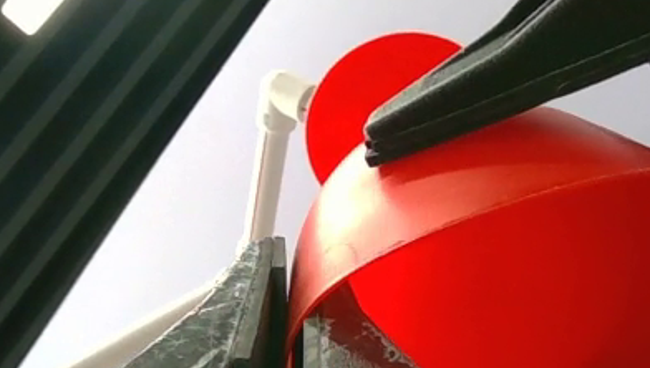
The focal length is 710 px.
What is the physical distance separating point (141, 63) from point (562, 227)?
9.632ft

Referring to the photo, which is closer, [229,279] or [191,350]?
[191,350]

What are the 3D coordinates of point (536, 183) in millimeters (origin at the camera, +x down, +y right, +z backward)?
(0, 29, -97)

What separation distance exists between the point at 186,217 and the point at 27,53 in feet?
6.980

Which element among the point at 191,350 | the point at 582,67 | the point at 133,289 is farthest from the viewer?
the point at 133,289

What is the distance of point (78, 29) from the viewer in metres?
2.758

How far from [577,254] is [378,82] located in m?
0.132

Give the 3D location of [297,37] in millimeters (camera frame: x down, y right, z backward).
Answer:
(-184, -34, -885)

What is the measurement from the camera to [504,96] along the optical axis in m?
0.123

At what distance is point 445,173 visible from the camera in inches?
4.37

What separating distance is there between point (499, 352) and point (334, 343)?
0.053 m

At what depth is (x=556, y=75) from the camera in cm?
12.2

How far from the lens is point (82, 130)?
9.328 feet

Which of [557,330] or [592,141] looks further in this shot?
[557,330]

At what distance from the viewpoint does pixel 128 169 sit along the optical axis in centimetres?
307.1

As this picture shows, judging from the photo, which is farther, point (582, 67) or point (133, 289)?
point (133, 289)

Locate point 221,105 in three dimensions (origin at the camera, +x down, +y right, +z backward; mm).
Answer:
(-97, -126, -868)

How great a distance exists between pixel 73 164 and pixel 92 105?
25.0cm

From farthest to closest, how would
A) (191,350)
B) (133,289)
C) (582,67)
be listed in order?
(133,289)
(582,67)
(191,350)

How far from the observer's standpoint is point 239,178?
2.651 feet

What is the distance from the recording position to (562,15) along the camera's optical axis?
4.70 inches

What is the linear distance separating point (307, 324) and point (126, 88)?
2.935 m

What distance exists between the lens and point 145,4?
288.6 cm
